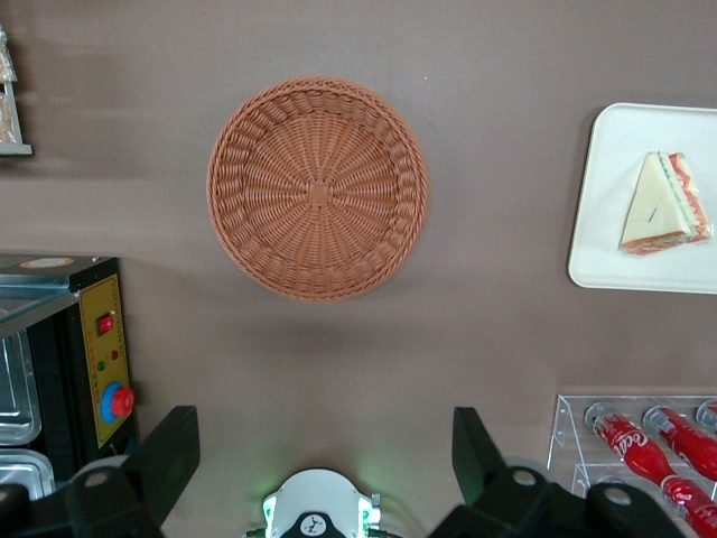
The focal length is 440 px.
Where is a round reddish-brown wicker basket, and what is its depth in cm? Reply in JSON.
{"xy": [317, 184], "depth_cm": 61.1}
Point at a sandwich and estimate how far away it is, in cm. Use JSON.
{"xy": [666, 215], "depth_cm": 56.8}
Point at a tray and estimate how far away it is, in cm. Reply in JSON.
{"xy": [629, 129], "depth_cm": 61.1}
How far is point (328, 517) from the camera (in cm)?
64.7
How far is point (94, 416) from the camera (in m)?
0.586
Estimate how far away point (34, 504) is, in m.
0.103
